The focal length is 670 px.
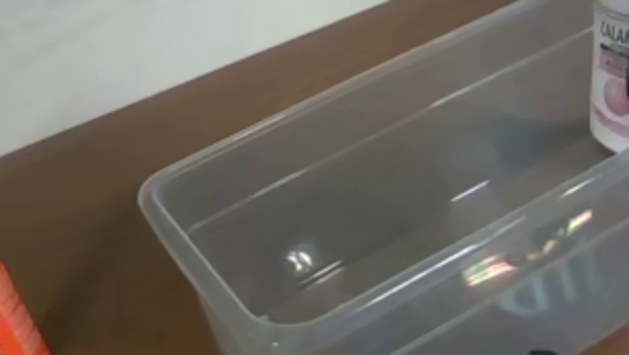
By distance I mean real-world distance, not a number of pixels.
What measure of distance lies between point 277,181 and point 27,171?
0.318m

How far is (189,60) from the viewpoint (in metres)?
0.629

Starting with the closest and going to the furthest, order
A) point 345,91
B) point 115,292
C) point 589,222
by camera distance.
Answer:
point 589,222
point 345,91
point 115,292

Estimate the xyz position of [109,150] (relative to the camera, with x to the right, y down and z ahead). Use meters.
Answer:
(-0.173, -0.022, 0.544)

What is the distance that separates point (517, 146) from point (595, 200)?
161mm

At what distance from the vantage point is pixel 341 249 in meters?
0.370

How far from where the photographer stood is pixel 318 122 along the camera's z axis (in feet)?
1.048

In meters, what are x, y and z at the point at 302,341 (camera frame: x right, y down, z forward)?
(-0.005, 0.050, 0.206)

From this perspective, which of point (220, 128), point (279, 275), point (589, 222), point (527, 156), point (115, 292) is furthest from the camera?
point (220, 128)

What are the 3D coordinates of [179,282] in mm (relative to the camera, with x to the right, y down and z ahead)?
(-80, 62, 387)

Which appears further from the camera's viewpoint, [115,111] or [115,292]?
[115,111]

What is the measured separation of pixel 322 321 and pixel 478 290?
60mm

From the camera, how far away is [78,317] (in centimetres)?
37.6

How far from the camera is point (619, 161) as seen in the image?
252 mm

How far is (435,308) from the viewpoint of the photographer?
0.231 meters

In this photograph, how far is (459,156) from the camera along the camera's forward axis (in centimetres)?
38.8

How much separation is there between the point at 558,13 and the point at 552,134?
7.5 cm

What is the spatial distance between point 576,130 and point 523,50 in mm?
79

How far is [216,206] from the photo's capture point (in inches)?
12.01

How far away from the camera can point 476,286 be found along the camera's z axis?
238 mm

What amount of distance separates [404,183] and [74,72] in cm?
35.0

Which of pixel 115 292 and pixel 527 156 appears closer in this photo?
pixel 115 292

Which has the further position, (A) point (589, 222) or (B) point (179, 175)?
(B) point (179, 175)
